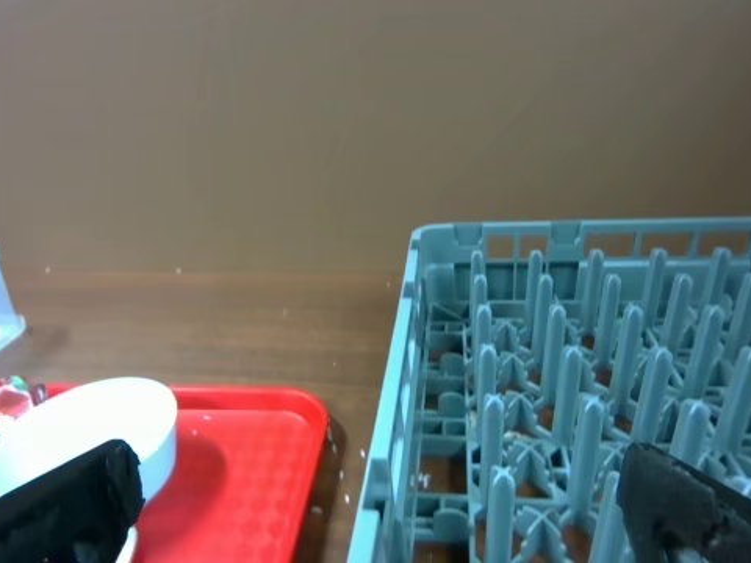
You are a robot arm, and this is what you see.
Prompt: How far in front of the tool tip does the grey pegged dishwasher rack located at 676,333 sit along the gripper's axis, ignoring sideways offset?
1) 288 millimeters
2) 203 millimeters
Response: 1

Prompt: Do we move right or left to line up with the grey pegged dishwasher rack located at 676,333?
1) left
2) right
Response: 2

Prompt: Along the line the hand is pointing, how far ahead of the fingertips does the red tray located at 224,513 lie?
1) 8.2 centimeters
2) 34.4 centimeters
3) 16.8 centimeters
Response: 3

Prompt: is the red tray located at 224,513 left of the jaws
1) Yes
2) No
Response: 1

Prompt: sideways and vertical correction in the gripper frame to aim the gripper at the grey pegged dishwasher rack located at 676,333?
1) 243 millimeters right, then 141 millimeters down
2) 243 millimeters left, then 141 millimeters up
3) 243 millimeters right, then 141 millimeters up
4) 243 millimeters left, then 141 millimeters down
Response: 1

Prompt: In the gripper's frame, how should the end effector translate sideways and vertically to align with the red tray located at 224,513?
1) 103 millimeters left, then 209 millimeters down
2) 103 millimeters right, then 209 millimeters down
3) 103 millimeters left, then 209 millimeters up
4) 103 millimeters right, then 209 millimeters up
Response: 1

